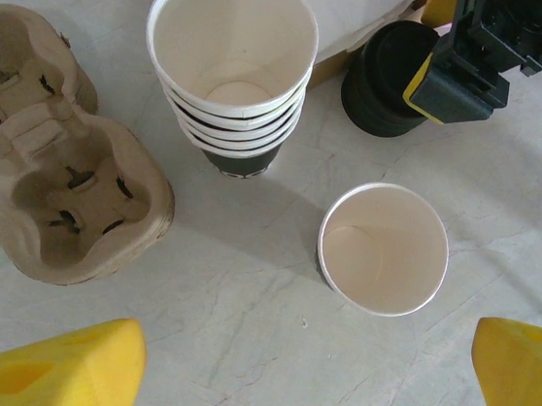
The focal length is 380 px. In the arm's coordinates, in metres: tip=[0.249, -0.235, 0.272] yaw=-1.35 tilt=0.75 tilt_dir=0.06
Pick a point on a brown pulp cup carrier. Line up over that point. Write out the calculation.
Brown pulp cup carrier: pixel (74, 194)
Going straight down, the gripper lands at: (264, 317)
Offset right in the picture ≈ -0.154 m
Offset up in the picture ≈ 0.094 m
Picture right, in the arm's axes = (cos(yaw), sin(yaw)) = (cos(-1.35), sin(-1.35)) = (0.219, -0.976)
Picture up, in the arm's axes = (-sin(yaw), cos(yaw)) = (0.976, 0.219)
Move = offset right × picture right + offset up × picture up = -0.154 × (0.219, -0.976) + 0.094 × (0.976, 0.219) = (0.058, 0.171) m
Goal = tip + move = (0.249, -0.235) + (0.058, 0.171) = (0.307, -0.064) m
Length of the move = √(0.058² + 0.171²) = 0.181 m
Lined up already (within 0.02 m)? 0.181 ≥ 0.02, so no
